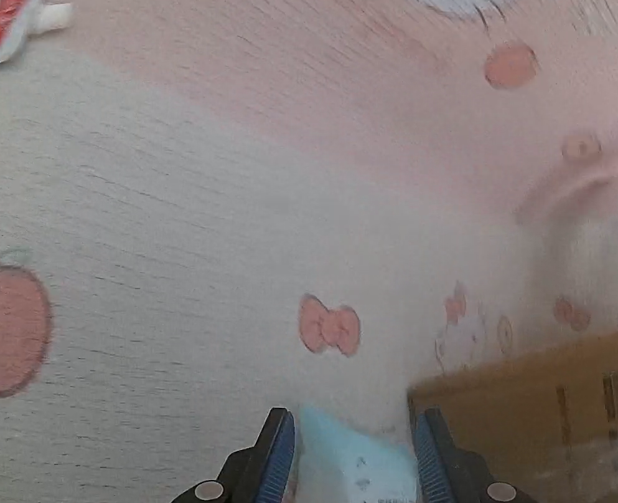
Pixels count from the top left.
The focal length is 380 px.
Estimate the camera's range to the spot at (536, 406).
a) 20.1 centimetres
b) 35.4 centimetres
a

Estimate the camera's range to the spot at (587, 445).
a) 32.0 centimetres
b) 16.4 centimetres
b

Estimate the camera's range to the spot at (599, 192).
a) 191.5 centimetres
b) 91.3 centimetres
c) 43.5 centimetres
c

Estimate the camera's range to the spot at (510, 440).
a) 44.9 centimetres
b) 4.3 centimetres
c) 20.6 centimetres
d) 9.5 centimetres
c

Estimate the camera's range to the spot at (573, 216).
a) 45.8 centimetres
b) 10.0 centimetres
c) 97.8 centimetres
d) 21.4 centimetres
a

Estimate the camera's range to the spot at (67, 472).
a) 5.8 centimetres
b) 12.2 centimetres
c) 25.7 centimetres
b

